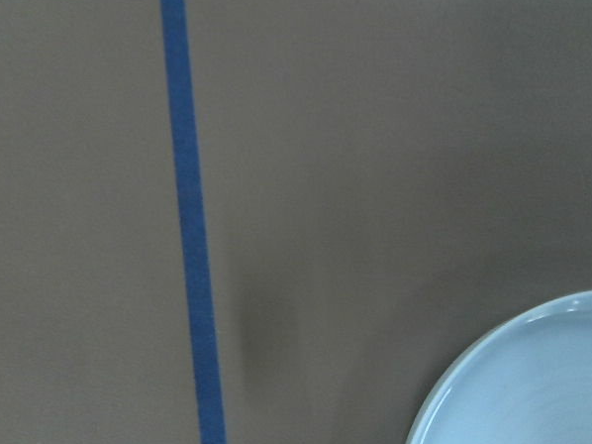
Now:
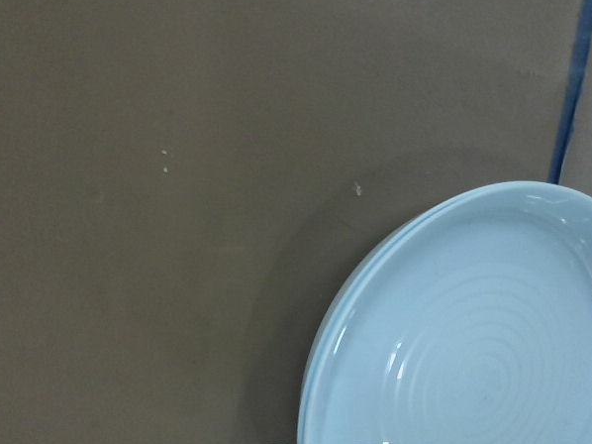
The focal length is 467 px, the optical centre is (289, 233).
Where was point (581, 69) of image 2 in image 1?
out of view
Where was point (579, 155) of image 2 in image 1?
out of view
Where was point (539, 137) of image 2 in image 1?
out of view
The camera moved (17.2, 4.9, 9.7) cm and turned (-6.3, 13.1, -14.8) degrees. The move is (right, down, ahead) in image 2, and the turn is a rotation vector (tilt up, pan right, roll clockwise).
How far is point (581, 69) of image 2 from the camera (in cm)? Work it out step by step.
In image 1: out of view, so can't triangulate
Estimated depth ≈ 21.4 cm
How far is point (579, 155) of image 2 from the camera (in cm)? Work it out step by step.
In image 1: out of view, so can't triangulate
Estimated depth ≈ 22.1 cm
